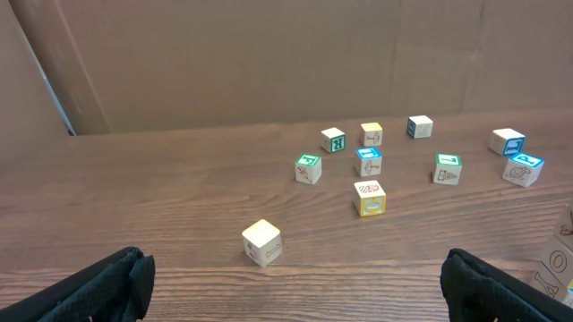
gripper approach offset of the cream cube near column 559, row 260 (m): 0.097
the cream cube near column 559, row 260 lateral side vs the fingertips: right
